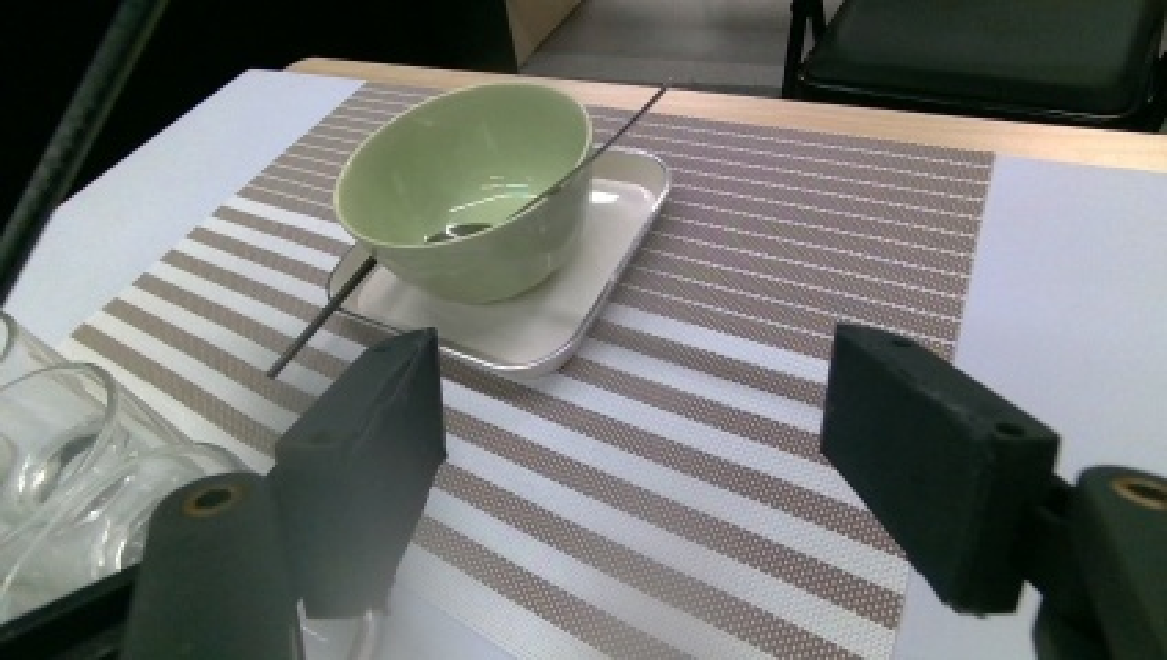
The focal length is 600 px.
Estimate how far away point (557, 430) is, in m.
0.249
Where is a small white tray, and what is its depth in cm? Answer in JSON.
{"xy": [516, 336], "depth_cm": 28.0}
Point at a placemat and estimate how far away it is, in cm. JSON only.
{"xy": [645, 529], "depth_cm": 21.6}
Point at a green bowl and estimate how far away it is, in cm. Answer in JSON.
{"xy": [463, 158], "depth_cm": 31.9}
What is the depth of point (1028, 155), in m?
0.306
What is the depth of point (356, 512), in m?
0.058
